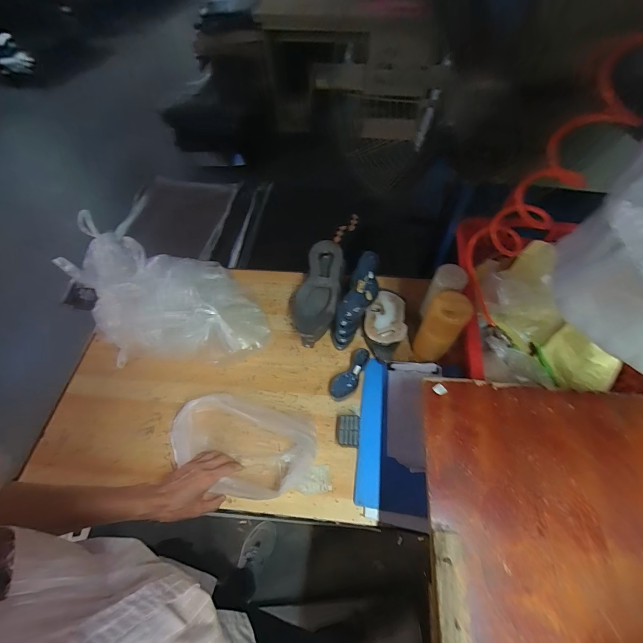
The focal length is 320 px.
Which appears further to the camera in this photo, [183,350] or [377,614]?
[377,614]

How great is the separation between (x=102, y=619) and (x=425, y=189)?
1.659 metres

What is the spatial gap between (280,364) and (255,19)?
247.4cm

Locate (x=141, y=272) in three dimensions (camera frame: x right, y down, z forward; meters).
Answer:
(-0.431, -0.118, 0.758)

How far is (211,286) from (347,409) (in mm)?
455

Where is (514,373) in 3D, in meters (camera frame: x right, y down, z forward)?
(0.402, 0.108, 0.659)

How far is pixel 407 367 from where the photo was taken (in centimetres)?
75.1

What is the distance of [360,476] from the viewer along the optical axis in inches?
25.36

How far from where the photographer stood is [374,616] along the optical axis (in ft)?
3.348

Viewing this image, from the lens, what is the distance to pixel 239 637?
0.505 m

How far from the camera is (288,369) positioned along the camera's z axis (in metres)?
0.785

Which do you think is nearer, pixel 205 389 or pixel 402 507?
pixel 402 507

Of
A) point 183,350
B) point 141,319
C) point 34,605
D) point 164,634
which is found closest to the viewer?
point 34,605

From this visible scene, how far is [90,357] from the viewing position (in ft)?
2.715

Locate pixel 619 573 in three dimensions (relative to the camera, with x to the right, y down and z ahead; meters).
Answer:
(0.362, 0.307, 0.386)

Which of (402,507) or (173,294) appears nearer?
(402,507)

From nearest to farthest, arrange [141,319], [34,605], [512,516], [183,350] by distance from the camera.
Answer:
[34,605] < [512,516] < [141,319] < [183,350]

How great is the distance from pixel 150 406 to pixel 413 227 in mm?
1438

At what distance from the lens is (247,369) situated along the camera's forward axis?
0.787 m

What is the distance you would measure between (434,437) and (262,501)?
1.224 feet

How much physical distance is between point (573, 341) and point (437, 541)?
1.786 feet

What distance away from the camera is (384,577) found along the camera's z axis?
3.665ft

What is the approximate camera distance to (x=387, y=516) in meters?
0.607
